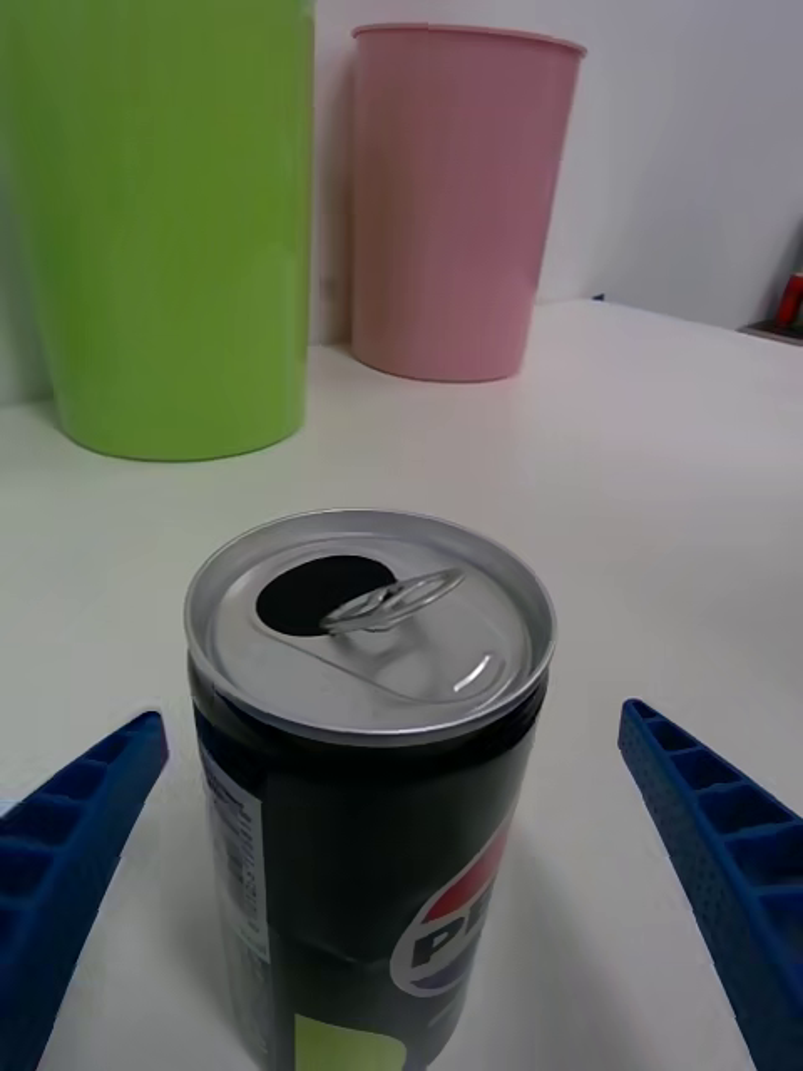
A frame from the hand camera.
Depth check: which is nearer the camera, the pink bin at (x=457, y=198) or the can at (x=372, y=772)?

the can

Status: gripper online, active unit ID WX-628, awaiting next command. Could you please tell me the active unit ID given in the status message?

The active unit ID is WX-628.

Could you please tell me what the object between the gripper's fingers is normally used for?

It is normally used for holding a drink.

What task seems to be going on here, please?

Picking up a drink can

Teleop here, how wide is the pink bin at (x=457, y=198) so I can set the jaws, in cm? No need to be exact.

approximately 15 cm

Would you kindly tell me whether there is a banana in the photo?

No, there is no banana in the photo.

